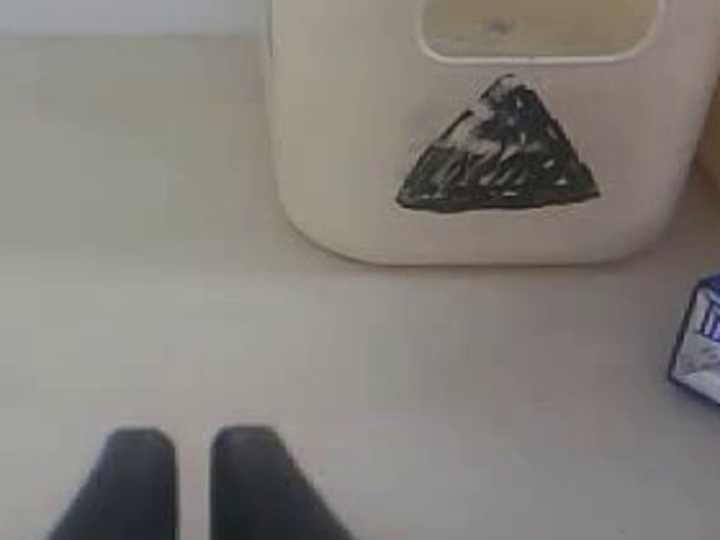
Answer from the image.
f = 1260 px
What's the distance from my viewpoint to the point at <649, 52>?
17.6 inches.
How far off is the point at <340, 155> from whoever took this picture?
18.3 inches.
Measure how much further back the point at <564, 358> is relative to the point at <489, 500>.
2.5 inches.
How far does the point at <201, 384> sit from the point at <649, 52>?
7.5 inches.
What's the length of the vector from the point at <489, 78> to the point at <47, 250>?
7.3 inches.
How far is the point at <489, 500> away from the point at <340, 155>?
5.5 inches.
